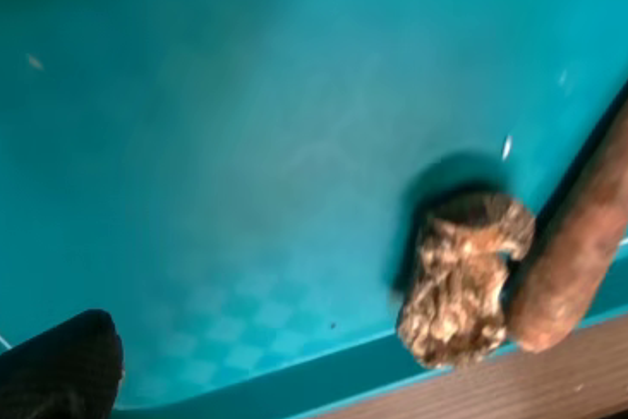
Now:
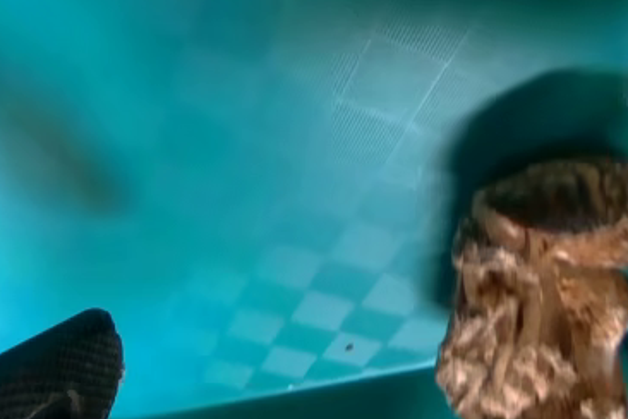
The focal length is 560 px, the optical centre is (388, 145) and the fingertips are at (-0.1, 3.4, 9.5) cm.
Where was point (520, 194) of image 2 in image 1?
[452, 210]
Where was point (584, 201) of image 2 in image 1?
[484, 212]
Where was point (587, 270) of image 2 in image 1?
[481, 254]
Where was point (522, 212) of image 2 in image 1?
[454, 219]
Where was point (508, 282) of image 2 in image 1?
[442, 262]
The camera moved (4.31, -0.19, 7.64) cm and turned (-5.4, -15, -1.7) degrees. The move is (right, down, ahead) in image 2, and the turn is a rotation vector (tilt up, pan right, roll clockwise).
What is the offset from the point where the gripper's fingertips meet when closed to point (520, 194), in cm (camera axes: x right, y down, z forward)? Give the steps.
Same point in image 1: (452, 210)
Lens distortion: small
Corrected for the turn = (452, 210) rotated by (5.4, 15, 1.7) degrees = (607, 163)
Disparity in x = 607 − 520 = 87 px
Pixels from centre = 607 − 388 = 219 px
Depth = (focal length × move right − pixels from centre × move ahead) / disparity = (560 × 4.31 − 219 × 7.64) / 87 = (2413.6 − 1673.16) / 87 = 740.44 / 87 = 8.5 cm
Right of the camera = (x − centre x) × depth / focal length = (520 − 388) × 8.5 / 560 = 2.0 cm
Down from the camera = (y − centre y) × depth / focal length = (194 − 145) × 8.5 / 560 = 0.7 cm
Offset = (right, down, depth) − fingertips = (2.0, 0.7, 8.5) − (-0.1, 3.4, 9.5) = (2.1, -2.7, -1.0) cm
Between the fingers? no
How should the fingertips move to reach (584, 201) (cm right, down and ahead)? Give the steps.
Same point in image 1: (484, 212)
Lens distortion: small
Corrected for the turn = (484, 212) rotated by (5.4, 15, 1.7) degrees = (643, 167)
Disparity in x = 643 − 584 = 59 px
Pixels from centre = 643 − 388 = 255 px
Depth = (focal length × move right − pixels from centre × move ahead) / disparity = (560 × 4.31 − 255 × 7.64) / 59 = (2413.6 − 1948.2) / 59 = 465.4 / 59 = 7.9 cm
Right of the camera = (x − centre x) × depth / focal length = (584 − 388) × 7.9 / 560 = 2.8 cm
Down from the camera = (y − centre y) × depth / focal length = (201 − 145) × 7.9 / 560 = 0.8 cm
Offset = (right, down, depth) − fingertips = (2.8, 0.8, 7.9) − (-0.1, 3.4, 9.5) = (2.9, -2.6, -1.6) cm
Between the fingers? no
